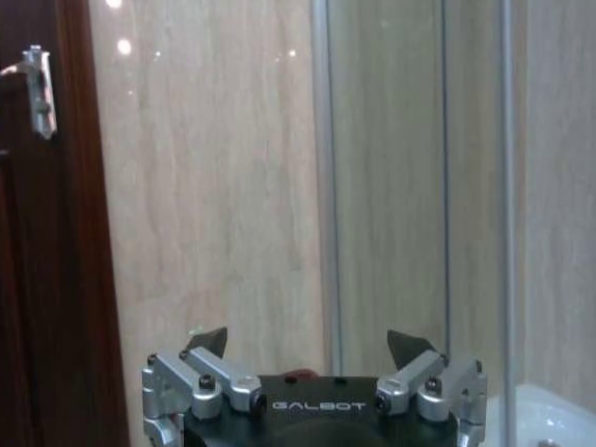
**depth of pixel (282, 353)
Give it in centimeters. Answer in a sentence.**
Along the camera's viewing axis, pixel (282, 353) is 88.7 cm out.

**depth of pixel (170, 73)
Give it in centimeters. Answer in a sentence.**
Along the camera's viewing axis, pixel (170, 73) is 74.3 cm out.

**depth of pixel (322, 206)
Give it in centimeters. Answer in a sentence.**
Along the camera's viewing axis, pixel (322, 206) is 88.6 cm out.

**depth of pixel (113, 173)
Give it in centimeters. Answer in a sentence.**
Along the camera's viewing axis, pixel (113, 173) is 70.8 cm out.

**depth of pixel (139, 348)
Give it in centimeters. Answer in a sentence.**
Along the camera's viewing axis, pixel (139, 348) is 74.8 cm out.

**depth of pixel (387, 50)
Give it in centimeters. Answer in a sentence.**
Along the camera's viewing axis, pixel (387, 50) is 69.3 cm out.

